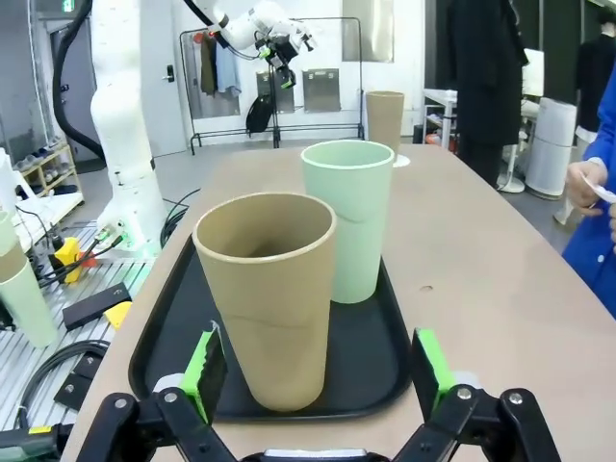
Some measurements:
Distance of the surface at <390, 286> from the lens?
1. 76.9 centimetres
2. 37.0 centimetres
2.
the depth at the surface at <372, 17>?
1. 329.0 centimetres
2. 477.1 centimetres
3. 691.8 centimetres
1.
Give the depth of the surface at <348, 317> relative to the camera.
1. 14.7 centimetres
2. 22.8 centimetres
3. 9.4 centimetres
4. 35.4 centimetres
4.
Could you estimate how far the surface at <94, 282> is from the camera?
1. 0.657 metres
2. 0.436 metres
1.
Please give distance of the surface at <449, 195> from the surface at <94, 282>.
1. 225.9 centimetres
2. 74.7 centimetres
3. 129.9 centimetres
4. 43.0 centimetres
2.
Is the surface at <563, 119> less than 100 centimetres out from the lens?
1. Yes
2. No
2.
